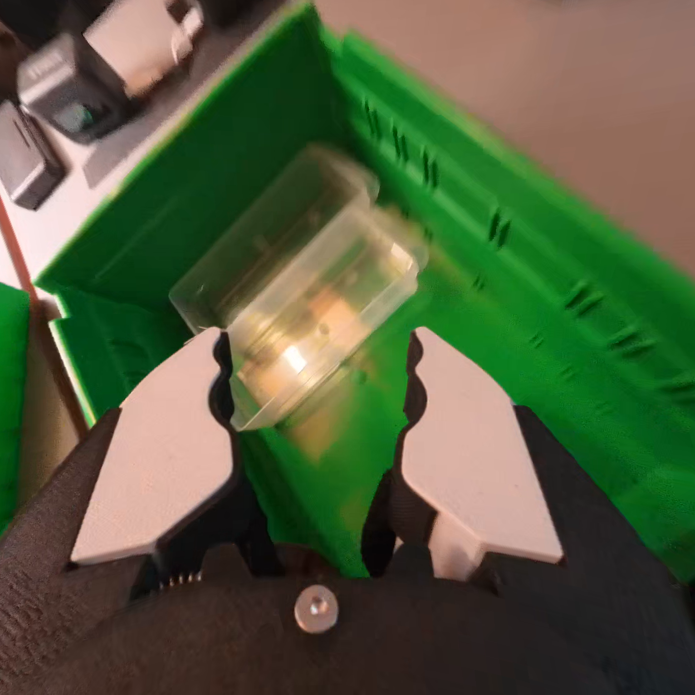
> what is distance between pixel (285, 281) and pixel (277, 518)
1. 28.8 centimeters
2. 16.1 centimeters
2
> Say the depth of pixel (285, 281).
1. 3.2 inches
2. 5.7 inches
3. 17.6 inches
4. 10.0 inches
4
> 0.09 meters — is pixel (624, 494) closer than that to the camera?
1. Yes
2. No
2
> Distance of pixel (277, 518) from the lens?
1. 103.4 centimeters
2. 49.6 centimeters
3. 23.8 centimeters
3
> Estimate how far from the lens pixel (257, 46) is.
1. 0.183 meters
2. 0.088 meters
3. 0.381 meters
1
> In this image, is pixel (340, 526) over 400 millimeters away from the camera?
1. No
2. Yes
1
